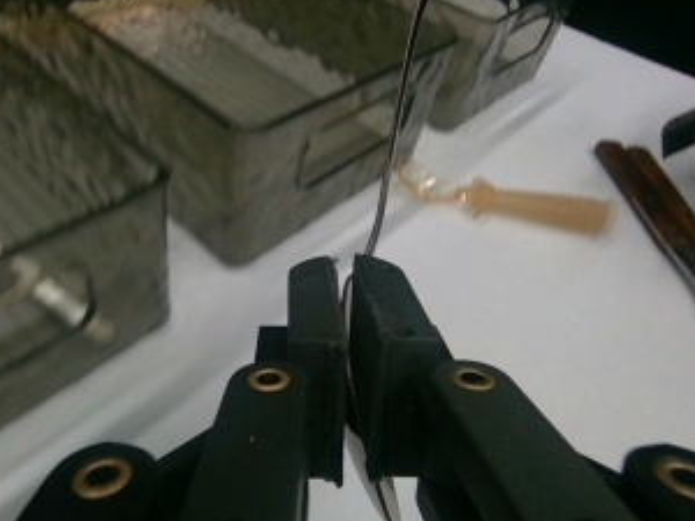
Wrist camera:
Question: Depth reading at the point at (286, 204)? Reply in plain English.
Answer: Close to 8.9 inches.

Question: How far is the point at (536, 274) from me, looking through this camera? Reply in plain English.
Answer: 10.8 inches from the camera.

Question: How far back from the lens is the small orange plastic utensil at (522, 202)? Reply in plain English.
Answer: Its depth is about 11.7 inches.

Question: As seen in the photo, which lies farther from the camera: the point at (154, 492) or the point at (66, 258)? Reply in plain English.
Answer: Probably the point at (66, 258).

